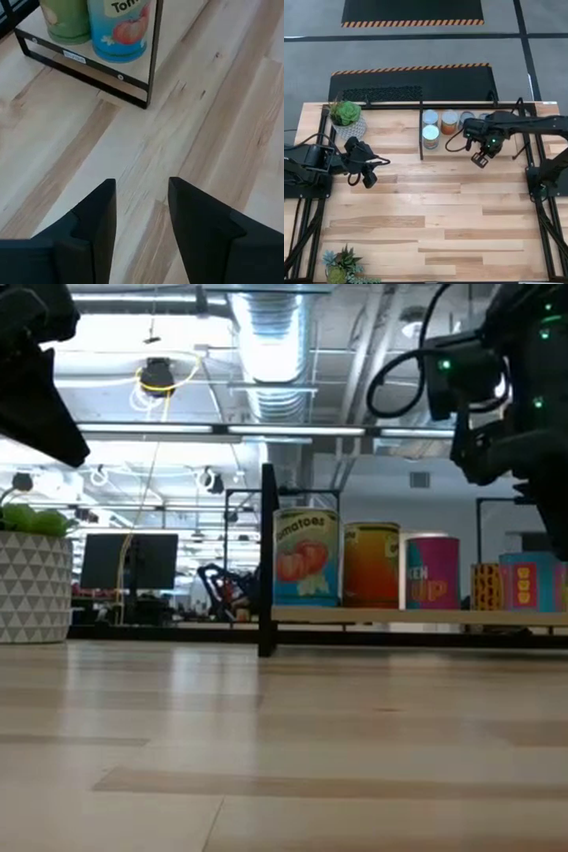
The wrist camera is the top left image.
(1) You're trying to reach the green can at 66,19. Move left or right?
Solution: Left
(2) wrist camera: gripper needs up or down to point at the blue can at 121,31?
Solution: Up
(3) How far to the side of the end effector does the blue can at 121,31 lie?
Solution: Left 0.8 centimetres
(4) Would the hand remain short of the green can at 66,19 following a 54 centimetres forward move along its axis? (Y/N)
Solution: N
